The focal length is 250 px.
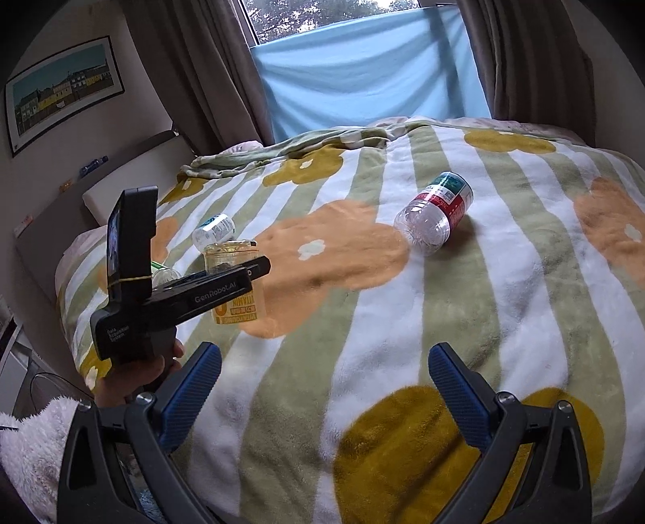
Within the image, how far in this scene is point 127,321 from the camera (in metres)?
0.117

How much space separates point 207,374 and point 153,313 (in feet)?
0.211

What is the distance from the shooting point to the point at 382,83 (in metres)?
0.875

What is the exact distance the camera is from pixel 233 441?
0.590 feet

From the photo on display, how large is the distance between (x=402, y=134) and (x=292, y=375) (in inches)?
27.35

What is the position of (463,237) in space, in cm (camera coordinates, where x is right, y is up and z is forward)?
(18.1, 4.9, 27.9)

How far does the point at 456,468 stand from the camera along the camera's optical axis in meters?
0.111

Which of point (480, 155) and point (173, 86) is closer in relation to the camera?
point (480, 155)

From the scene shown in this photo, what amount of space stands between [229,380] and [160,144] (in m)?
1.314

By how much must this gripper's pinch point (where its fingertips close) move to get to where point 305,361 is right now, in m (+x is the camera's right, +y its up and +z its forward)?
(-0.017, -0.043, 0.092)

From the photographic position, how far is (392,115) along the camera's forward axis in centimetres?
97.0

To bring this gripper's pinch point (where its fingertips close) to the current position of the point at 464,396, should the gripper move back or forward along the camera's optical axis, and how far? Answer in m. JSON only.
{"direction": "back", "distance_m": 0.053}

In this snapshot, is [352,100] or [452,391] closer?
[452,391]

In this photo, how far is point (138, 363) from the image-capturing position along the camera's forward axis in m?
0.135

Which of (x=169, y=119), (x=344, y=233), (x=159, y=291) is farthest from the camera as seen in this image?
(x=169, y=119)

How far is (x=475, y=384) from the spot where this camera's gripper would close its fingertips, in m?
0.079

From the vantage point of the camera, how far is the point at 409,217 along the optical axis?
10.95 inches

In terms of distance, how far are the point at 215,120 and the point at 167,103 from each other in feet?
1.310

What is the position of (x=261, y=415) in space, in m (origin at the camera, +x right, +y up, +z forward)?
(-0.054, -0.124, 0.191)

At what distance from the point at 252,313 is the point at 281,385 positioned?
2.98 inches

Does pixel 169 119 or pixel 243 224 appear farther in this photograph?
pixel 169 119

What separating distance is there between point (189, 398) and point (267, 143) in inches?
51.30

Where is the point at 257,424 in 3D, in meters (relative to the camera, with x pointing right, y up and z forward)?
(-0.058, -0.132, 0.186)

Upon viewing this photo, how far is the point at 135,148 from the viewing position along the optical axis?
0.868 meters

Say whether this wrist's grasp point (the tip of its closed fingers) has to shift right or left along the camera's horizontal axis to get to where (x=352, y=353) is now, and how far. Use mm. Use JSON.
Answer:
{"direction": "right", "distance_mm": 25}

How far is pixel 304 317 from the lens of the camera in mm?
269

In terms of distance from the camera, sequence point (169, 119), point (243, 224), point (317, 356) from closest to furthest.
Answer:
point (317, 356)
point (243, 224)
point (169, 119)
